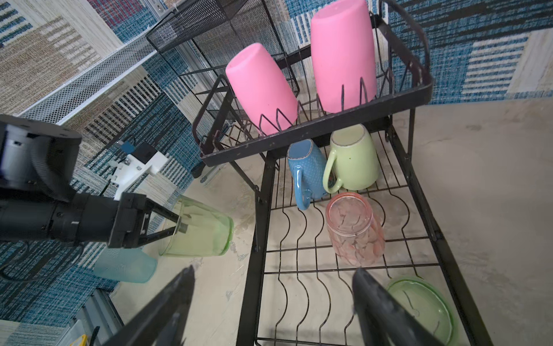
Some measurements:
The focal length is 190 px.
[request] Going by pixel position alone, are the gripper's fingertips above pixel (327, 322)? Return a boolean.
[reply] True.
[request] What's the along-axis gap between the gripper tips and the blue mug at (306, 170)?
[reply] The blue mug at (306, 170) is 26.5 centimetres ahead.
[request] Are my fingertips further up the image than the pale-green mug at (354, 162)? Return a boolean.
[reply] False.
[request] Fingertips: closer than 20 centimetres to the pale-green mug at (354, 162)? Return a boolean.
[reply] False
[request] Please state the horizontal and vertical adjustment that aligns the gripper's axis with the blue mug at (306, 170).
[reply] To center the blue mug at (306, 170) on the tool axis, the gripper moves 5.8 centimetres to the right and 7.4 centimetres down.
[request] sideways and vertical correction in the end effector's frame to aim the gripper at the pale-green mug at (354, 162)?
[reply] Aligning the claw with the pale-green mug at (354, 162) in the end effector's frame takes 13.9 centimetres to the right and 4.9 centimetres down.
